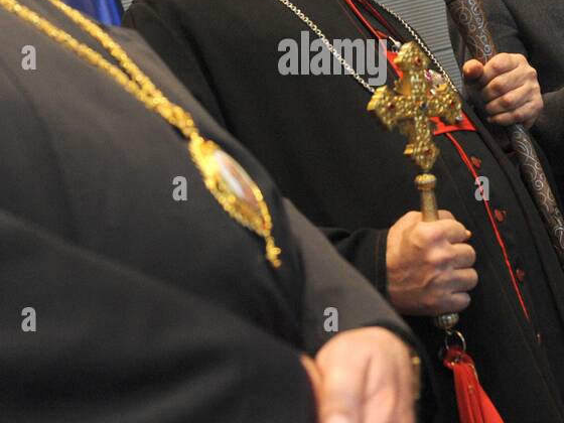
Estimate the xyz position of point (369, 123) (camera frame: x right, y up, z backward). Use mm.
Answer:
(172, 174, -2426)

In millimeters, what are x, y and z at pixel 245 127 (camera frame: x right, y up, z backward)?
(-72, 165, -2416)

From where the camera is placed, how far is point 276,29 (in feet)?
8.40

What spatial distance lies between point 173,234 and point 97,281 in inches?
8.9

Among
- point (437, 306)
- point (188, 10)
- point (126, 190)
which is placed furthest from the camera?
point (188, 10)

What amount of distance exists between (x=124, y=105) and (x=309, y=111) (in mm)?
891

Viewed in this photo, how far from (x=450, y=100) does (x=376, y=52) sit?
0.23 m

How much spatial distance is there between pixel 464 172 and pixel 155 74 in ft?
2.72

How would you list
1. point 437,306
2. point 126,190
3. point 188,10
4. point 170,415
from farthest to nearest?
point 188,10, point 437,306, point 126,190, point 170,415

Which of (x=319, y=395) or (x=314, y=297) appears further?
(x=314, y=297)

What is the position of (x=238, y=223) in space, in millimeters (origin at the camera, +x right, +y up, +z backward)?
(-55, -14, -1561)

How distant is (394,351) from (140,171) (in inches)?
14.7

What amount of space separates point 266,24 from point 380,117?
0.40 m

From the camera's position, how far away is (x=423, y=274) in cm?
206

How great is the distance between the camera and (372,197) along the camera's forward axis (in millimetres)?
2367

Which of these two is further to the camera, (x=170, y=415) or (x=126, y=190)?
(x=126, y=190)

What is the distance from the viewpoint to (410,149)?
2266mm

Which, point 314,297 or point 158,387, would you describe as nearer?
point 158,387

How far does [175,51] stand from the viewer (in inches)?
96.9

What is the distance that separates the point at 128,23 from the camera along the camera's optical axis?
103 inches

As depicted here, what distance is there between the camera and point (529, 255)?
246cm

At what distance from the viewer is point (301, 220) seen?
1.78 metres

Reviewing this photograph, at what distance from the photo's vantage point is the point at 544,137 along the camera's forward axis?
111 inches
